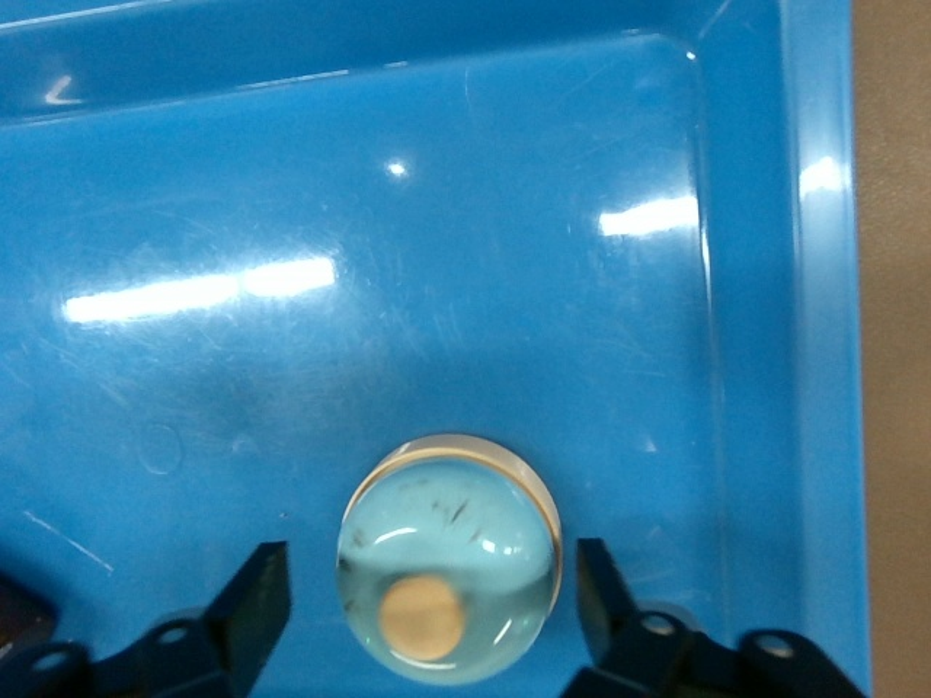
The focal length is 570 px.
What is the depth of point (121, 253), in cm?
17.8
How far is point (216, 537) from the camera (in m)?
0.183
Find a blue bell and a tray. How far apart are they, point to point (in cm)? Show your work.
Blue bell: at (448, 575), depth ≈ 13.2 cm
Tray: at (437, 218), depth ≈ 16.4 cm
Difference in the image plane ≈ 9.2 cm
Depth difference = 16.4 - 13.2 = 3.2 cm
Straight-line distance = √(difference in the image plane² + depth difference²) = √(9.2² + 3.2²) = 9.7 cm
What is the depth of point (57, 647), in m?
0.101
